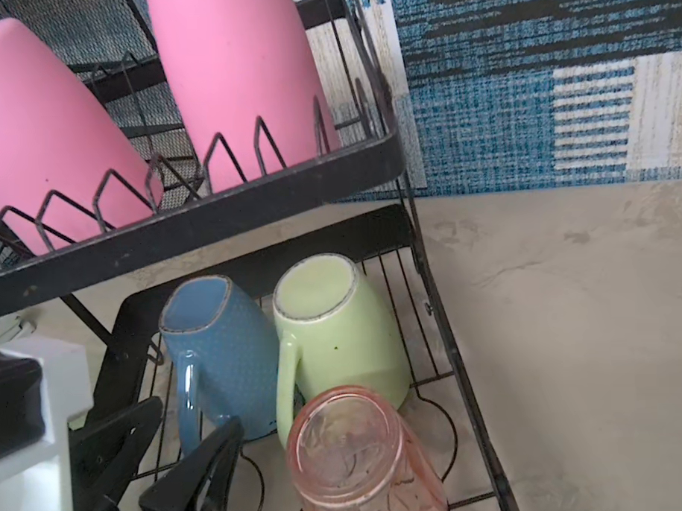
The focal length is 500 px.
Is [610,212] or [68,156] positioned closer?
[68,156]

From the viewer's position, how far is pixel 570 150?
0.518 meters

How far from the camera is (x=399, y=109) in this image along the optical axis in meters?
0.549

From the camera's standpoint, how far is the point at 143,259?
0.207m

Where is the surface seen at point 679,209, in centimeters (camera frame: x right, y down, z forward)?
(31.0, -3.9, 44.7)

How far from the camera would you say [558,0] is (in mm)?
438

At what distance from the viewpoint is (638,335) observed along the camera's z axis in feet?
1.231

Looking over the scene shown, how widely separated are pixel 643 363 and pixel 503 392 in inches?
4.06

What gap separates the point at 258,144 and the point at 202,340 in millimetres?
150

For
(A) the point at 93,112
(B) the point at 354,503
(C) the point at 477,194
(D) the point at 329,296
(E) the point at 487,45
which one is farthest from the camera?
(C) the point at 477,194

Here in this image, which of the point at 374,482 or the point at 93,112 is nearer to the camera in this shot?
the point at 374,482

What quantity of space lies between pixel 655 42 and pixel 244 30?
15.15 inches

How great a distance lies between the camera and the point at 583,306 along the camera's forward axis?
1.338 ft

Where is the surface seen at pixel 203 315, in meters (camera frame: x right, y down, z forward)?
(-0.095, 0.039, 0.353)

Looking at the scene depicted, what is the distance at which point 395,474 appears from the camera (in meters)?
0.252

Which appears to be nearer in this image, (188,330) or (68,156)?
(68,156)

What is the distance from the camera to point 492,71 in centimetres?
49.3

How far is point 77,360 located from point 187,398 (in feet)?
0.460

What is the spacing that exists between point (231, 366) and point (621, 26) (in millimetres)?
420

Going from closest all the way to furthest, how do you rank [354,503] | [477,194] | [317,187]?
[317,187]
[354,503]
[477,194]

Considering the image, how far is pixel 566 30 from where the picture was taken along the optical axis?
45.1 centimetres

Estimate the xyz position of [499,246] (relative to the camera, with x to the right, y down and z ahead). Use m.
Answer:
(0.156, -0.008, 0.484)

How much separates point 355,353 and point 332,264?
0.194ft
